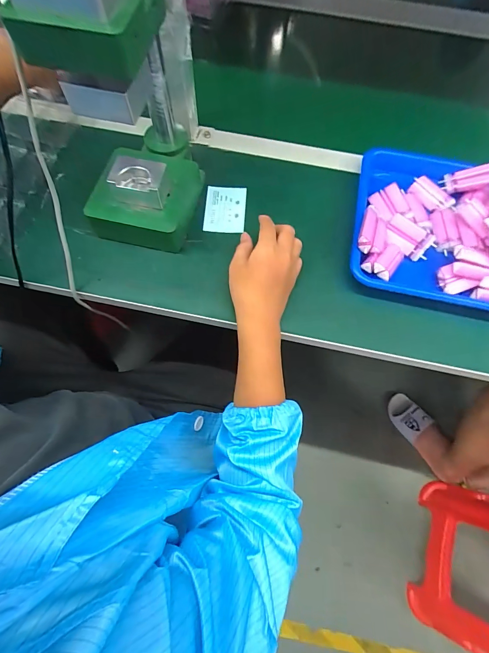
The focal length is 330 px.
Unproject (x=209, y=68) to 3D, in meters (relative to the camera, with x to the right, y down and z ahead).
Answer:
(-0.066, -0.484, 0.619)

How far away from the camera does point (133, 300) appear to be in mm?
432

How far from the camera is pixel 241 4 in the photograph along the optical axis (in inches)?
27.59

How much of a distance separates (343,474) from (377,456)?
15.6 centimetres

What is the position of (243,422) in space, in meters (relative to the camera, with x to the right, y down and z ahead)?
(-0.001, 0.105, 0.359)

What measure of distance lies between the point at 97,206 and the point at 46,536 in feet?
1.24

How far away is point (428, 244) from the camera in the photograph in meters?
0.45

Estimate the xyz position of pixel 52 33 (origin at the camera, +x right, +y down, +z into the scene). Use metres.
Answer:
(-0.147, -0.224, 0.252)

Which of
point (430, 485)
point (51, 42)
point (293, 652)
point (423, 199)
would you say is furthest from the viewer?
point (293, 652)

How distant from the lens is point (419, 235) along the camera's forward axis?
45.0cm

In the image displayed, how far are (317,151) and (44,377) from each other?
1.940ft

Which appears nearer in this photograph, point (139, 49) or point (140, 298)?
point (139, 49)

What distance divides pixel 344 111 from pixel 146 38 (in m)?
0.62

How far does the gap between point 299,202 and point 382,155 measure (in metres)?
0.14

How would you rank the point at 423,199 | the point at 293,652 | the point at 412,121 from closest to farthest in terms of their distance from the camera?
1. the point at 423,199
2. the point at 412,121
3. the point at 293,652

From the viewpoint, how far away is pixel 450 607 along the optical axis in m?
0.76

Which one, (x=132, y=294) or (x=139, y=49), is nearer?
(x=139, y=49)

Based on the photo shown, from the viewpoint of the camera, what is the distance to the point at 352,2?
0.71 meters

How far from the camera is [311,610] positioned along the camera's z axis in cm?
90.0

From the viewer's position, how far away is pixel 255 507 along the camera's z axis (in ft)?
1.06

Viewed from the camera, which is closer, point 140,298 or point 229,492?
point 229,492

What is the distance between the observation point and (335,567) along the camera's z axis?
947 mm

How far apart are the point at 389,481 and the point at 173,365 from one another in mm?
788
